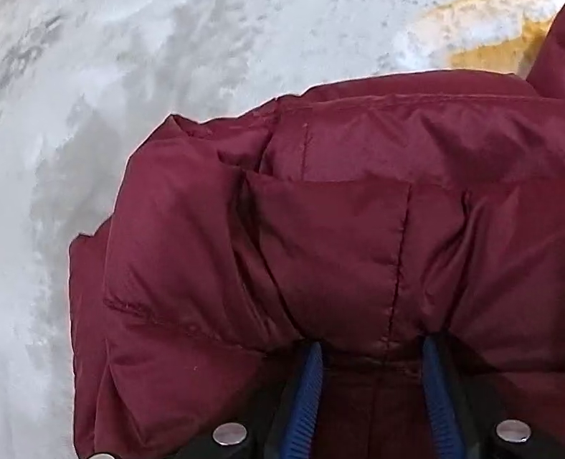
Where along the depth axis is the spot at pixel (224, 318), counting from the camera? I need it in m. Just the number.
0.111

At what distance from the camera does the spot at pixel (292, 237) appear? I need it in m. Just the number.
0.110

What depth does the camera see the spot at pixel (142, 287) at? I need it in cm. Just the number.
11.1

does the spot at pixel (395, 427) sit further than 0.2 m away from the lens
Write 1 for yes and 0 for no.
0

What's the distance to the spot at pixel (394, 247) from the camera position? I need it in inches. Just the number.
4.0

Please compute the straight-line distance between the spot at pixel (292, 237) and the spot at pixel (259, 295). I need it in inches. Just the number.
0.7

